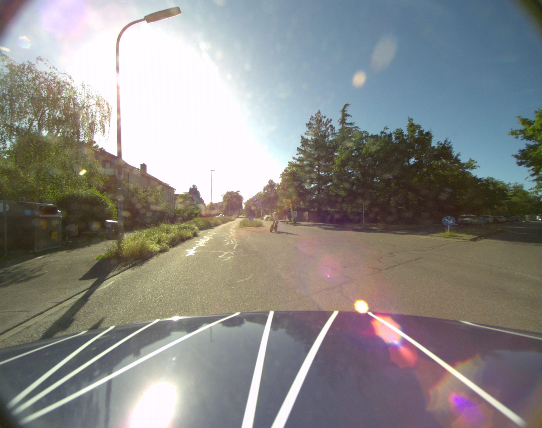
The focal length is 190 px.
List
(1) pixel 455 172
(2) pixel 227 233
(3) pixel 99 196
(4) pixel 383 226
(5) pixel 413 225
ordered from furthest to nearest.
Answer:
(1) pixel 455 172
(5) pixel 413 225
(4) pixel 383 226
(2) pixel 227 233
(3) pixel 99 196

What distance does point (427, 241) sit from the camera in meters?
11.7

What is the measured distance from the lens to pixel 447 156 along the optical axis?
23.8 meters

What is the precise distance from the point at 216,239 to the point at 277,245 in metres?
4.63

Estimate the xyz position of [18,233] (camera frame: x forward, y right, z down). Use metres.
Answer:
(6.17, -8.23, 0.58)

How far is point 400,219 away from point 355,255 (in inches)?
904

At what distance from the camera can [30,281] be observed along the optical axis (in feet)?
14.7

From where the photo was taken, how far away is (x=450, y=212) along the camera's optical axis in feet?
116

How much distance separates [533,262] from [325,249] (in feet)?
23.9

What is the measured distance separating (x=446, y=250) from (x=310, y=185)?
24.4 m

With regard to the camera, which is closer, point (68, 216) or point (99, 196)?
point (68, 216)

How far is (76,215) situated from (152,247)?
17.9ft

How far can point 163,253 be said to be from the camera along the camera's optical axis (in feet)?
26.5

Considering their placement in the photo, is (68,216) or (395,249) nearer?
(395,249)

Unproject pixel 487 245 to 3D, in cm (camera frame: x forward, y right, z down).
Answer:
(1043, 1179, 161)

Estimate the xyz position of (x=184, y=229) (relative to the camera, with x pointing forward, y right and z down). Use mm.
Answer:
(14380, -6581, 1014)

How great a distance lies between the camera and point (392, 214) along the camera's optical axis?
26.0 m

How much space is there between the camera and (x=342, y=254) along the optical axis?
25.6ft

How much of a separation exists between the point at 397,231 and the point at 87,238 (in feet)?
80.1

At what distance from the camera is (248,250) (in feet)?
29.1

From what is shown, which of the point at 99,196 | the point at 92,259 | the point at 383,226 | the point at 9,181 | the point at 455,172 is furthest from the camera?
the point at 455,172

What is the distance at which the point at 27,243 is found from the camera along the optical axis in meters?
6.24

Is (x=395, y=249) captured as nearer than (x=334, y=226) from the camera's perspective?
Yes
